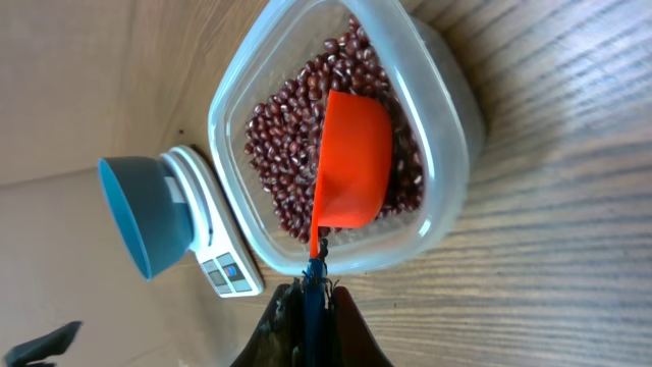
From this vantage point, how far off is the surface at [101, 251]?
Around 40.6in.

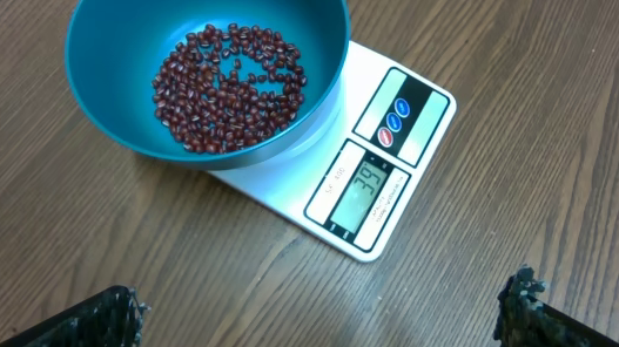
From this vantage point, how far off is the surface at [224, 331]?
Around 10.6in.

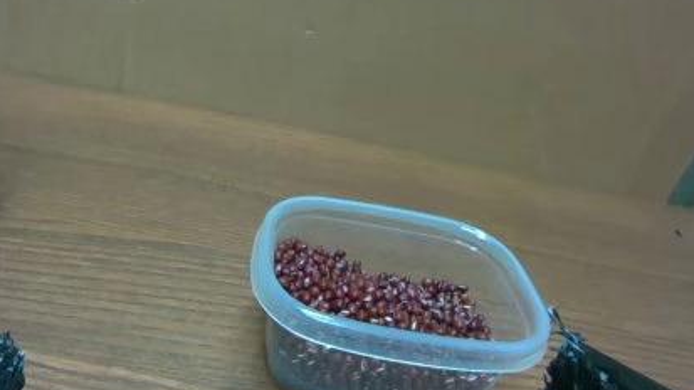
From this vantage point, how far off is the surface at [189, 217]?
Around 16.5in.

